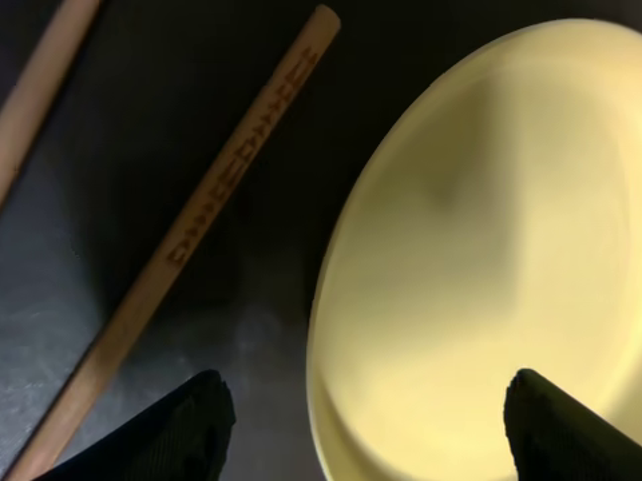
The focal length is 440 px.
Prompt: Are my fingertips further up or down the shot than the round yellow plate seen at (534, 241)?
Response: down

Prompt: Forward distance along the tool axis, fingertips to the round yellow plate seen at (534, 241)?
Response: 7.0 cm

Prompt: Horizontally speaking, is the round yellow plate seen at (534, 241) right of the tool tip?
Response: yes

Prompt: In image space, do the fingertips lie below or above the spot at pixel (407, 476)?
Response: above

